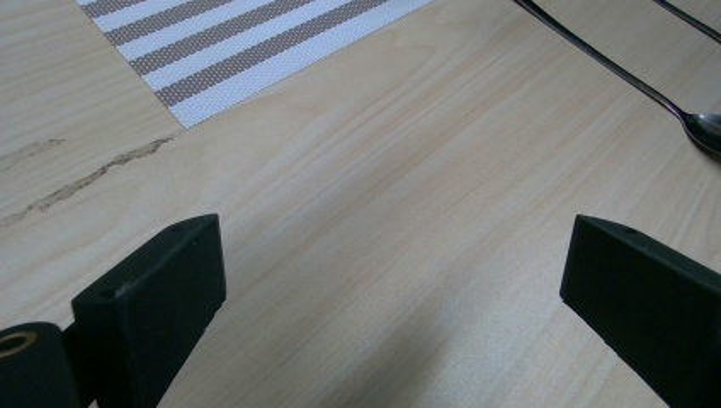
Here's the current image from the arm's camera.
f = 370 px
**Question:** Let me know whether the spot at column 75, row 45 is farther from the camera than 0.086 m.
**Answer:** Yes

